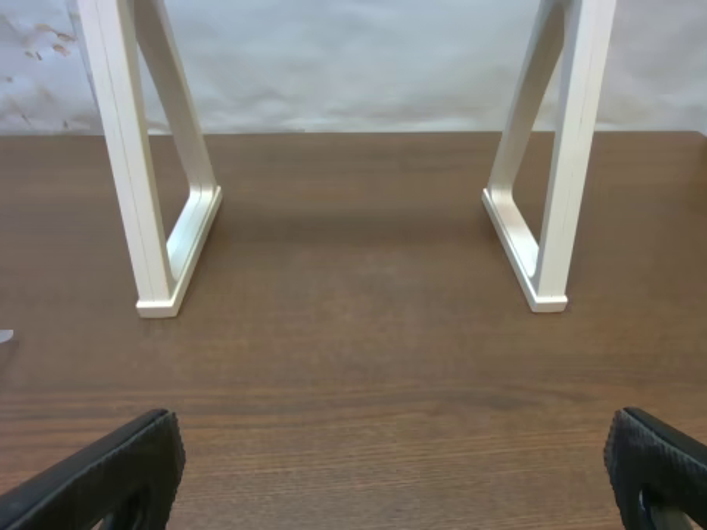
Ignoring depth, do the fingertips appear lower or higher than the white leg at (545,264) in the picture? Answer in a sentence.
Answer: The fingertips are lower in the picture.
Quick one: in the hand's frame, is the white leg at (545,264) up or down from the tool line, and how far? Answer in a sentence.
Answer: Move 0.091 m down.
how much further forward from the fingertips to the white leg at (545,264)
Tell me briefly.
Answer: Roughly 0.241 m ahead of the tips.
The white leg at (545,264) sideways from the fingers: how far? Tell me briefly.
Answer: 0.107 m right, approximately.
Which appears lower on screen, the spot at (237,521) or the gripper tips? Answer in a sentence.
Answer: In the image, the spot at (237,521) appears lower than the gripper tips.
